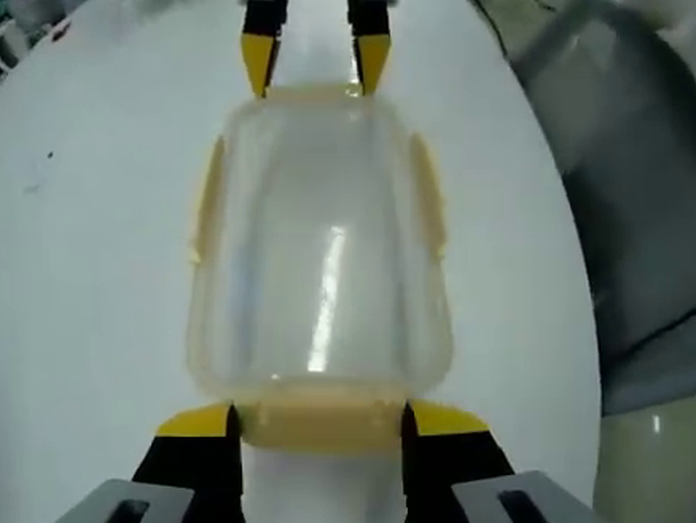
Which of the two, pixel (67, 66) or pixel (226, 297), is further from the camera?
Pixel (67, 66) lies farther out.
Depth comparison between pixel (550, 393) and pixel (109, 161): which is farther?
Pixel (109, 161) sits farther back.
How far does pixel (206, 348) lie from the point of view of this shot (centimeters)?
The depth is 19.9 centimetres.
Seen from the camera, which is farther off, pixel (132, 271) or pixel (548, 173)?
It would be pixel (548, 173).
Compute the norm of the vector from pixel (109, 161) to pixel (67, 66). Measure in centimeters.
That's roughly 41.8 centimetres.
